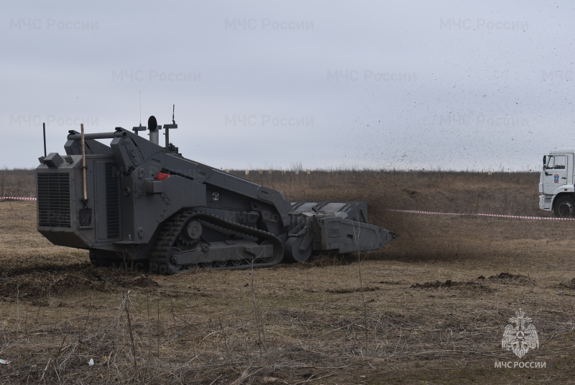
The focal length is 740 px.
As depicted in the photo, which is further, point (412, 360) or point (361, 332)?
point (361, 332)

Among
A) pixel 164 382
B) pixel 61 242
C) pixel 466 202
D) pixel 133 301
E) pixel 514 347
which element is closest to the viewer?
pixel 164 382

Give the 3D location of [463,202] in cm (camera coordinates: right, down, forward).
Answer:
(778, 44, 3256)

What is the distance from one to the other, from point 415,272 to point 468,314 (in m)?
4.63

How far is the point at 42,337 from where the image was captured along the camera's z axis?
691 centimetres

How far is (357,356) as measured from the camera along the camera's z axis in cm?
618

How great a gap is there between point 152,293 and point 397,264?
18.9 feet

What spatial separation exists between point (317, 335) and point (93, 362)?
88.1 inches

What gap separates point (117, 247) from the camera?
12.0 m

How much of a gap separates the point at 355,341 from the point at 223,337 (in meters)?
1.23

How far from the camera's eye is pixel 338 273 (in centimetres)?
1276

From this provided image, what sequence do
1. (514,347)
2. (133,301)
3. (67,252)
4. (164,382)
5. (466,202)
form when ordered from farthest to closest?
(466,202), (67,252), (133,301), (514,347), (164,382)

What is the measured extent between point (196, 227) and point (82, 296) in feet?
10.1

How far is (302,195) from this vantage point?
27891 mm

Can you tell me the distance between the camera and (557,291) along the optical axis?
10.1 metres

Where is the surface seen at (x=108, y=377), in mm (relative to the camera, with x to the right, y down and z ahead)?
(-1316, 1361, 5441)

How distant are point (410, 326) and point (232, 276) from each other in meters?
5.01

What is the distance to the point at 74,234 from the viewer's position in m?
11.3

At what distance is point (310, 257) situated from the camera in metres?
14.6

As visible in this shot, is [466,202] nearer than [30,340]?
No

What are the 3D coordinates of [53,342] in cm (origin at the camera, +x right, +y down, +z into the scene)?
(-210, 134, 662)

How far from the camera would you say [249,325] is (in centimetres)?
757

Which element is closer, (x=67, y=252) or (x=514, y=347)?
(x=514, y=347)
